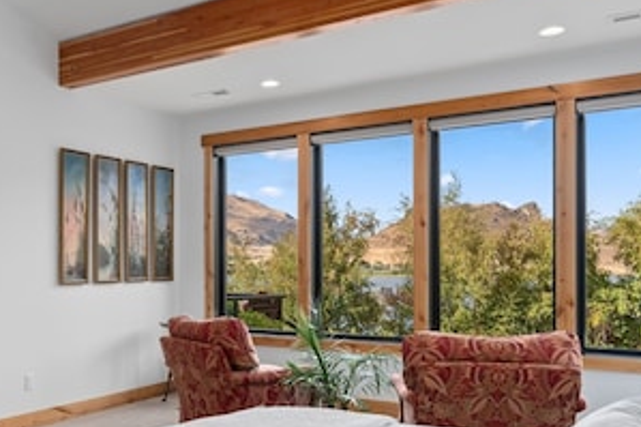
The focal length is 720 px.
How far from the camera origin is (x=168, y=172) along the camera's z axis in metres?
6.75

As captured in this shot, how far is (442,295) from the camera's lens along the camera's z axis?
5.86 m

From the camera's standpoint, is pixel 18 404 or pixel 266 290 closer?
pixel 18 404

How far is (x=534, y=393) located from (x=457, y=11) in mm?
2281

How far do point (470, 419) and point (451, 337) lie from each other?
400mm

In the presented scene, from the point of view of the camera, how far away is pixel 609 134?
17.9ft

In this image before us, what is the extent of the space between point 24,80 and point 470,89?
3308 millimetres

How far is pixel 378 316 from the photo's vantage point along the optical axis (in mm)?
6137

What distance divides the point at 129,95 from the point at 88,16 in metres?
1.07

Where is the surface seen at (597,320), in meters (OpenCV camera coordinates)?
(1.85, 0.75, 5.36)

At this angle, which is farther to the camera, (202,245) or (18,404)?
(202,245)

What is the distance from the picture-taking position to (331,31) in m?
4.40

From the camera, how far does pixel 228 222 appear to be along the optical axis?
22.6 ft

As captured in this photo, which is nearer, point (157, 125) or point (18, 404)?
point (18, 404)

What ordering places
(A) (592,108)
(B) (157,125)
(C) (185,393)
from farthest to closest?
(B) (157,125) > (A) (592,108) > (C) (185,393)

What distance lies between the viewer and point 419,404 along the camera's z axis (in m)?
3.63

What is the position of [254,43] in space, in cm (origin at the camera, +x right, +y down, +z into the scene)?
(-43, -104, 455)

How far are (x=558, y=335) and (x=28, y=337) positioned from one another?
11.6ft

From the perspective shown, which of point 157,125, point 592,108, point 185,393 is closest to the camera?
point 185,393

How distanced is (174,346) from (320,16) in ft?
6.99

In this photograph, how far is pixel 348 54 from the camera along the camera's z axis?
5281mm

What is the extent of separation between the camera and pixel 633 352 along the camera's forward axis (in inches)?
207

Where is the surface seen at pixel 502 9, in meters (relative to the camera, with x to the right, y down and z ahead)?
(1.02, -1.17, 4.54)
